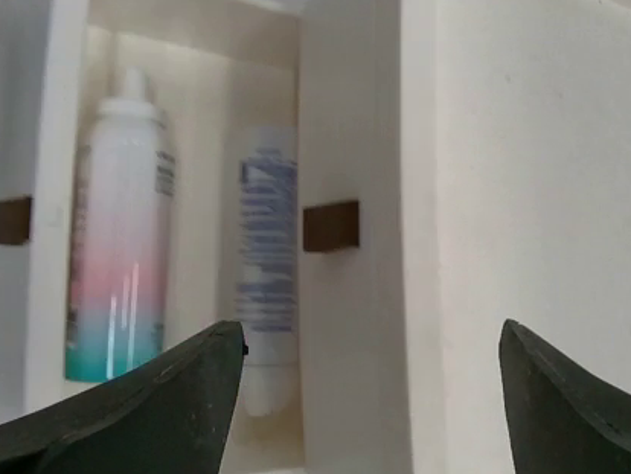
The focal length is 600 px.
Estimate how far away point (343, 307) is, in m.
0.255
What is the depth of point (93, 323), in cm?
27.2
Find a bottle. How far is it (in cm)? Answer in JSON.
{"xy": [267, 169], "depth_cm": 34.9}
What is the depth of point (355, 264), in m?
0.246
